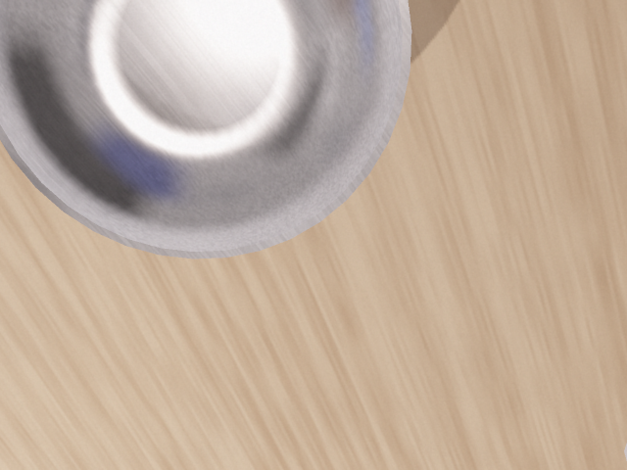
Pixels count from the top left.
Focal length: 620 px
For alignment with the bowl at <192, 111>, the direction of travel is left.
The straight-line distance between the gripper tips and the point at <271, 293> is 18.5cm.
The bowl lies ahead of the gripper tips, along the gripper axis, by 16.8cm.
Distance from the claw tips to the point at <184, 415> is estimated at 22.4cm.
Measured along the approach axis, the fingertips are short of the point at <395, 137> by 17.1cm.
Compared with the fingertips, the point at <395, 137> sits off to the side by 5.1cm to the right.
